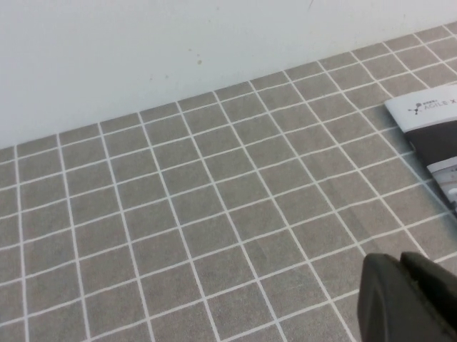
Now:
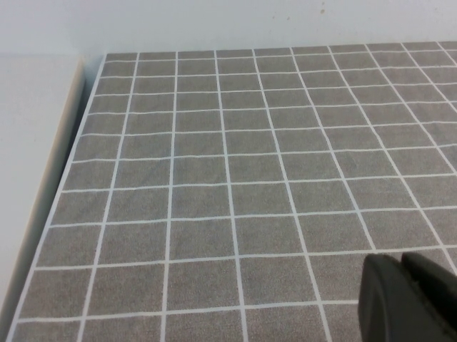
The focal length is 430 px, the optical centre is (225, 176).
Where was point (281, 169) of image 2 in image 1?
[197, 283]
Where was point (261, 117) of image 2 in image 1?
[165, 211]
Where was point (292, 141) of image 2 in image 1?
[201, 239]
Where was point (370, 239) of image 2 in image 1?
out of view
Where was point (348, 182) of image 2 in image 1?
[262, 282]
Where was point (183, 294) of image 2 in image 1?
out of view
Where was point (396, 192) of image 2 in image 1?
[307, 283]
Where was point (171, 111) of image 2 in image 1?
[69, 227]
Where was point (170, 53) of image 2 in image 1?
[50, 137]
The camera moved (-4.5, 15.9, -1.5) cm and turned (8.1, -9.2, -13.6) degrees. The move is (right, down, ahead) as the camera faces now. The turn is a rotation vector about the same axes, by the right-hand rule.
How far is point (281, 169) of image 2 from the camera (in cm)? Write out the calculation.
Match in image 1: (197, 283)
Lens distortion: small
Without the rotation = (197, 283) rotated by (-8.1, 9.2, 13.6) degrees = (233, 348)
Disparity in y = 348 - 169 = 179 px
Pixels from centre = 348 - 176 = 172 px
Depth = (focal length · move down - pixels from centre · move ahead) / disparity = (430 · 15.9 - 172 · (-1.5)) / 179 = (6837 - (-258)) / 179 = 7095 / 179 = 39.6 cm
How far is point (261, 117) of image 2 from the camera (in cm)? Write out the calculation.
Match in image 1: (165, 211)
Lens distortion: small
Without the rotation = (165, 211) rotated by (-8.1, 9.2, 13.6) degrees = (220, 265)
Disparity in y = 265 - 117 = 148 px
Pixels from centre = 265 - 176 = 89 px
Depth = (focal length · move down - pixels from centre · move ahead) / disparity = (430 · 15.9 - 89 · (-1.5)) / 148 = (6837 - (-133.5)) / 148 = 6970.5 / 148 = 47.1 cm
